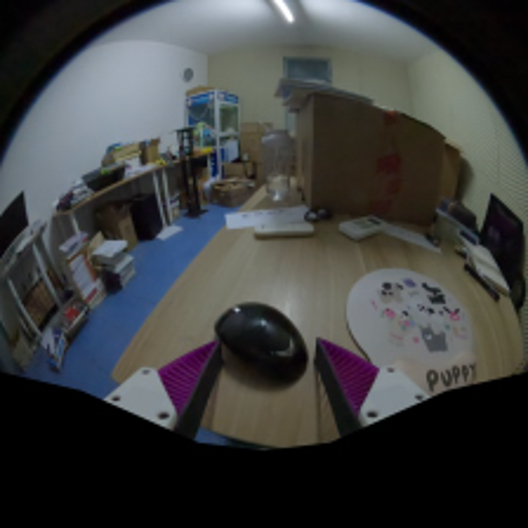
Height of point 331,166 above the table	12.8 cm
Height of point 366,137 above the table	21.8 cm
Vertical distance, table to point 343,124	24.0 cm
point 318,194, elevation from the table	4.9 cm
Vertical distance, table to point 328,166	12.7 cm
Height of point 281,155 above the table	13.6 cm
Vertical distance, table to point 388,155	18.3 cm
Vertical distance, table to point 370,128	24.4 cm
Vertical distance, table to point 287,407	0.0 cm
